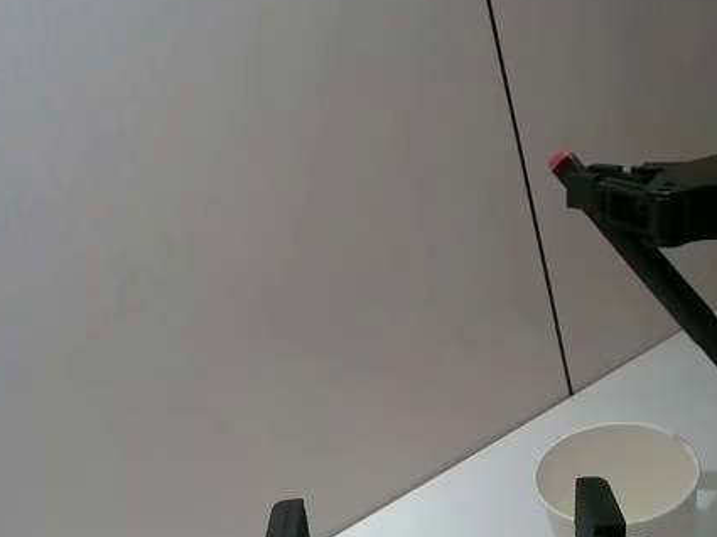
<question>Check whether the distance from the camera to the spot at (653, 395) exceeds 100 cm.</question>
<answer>no</answer>
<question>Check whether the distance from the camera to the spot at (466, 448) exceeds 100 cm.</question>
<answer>no</answer>
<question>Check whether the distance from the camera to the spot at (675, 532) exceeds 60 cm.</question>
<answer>no</answer>
